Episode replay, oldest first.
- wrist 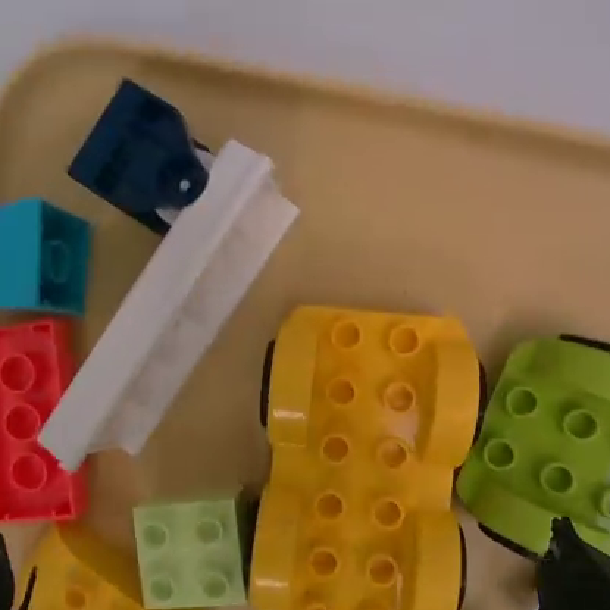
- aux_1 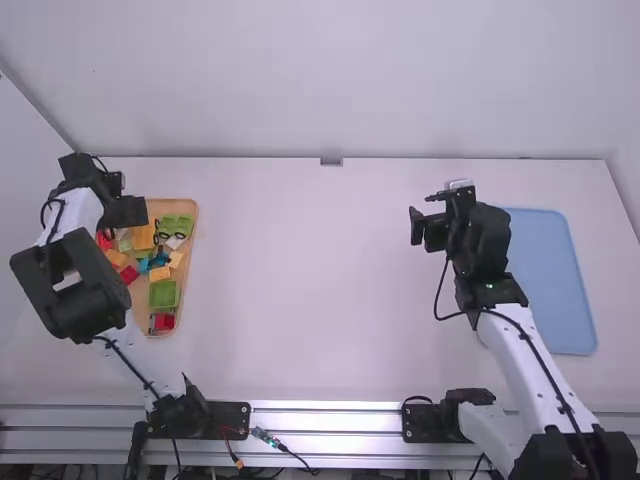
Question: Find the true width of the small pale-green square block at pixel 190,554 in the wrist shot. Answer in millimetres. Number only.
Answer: 32

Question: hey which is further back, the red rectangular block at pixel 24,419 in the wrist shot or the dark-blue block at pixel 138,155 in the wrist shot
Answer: red rectangular block

